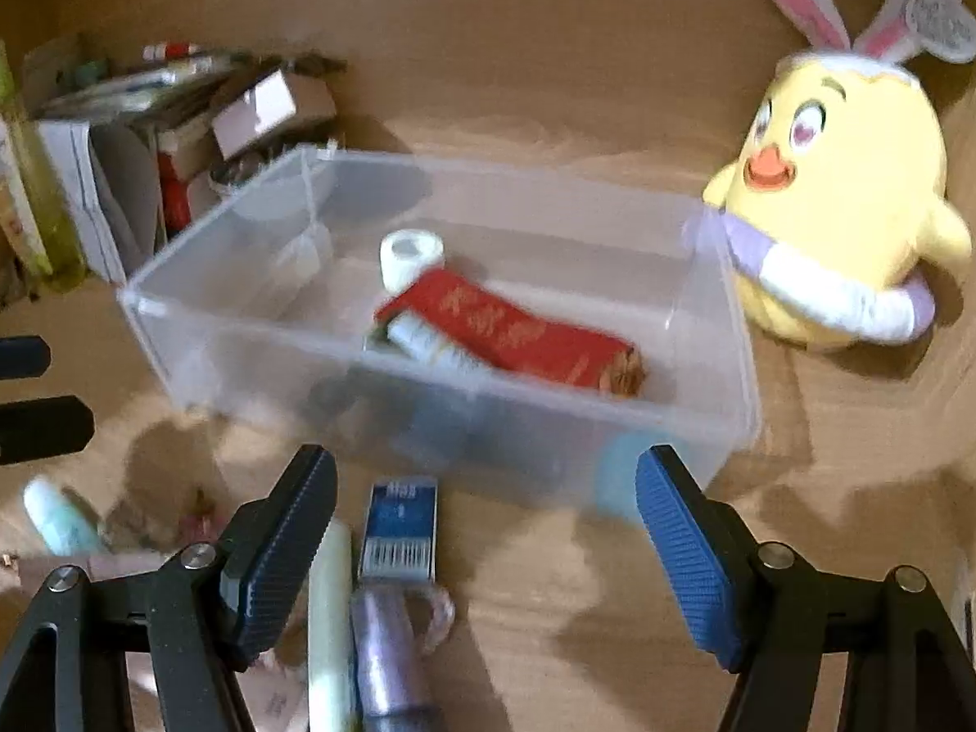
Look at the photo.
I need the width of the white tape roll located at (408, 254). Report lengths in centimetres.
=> 4.1 cm
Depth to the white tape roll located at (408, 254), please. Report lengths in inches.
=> 12.0 in
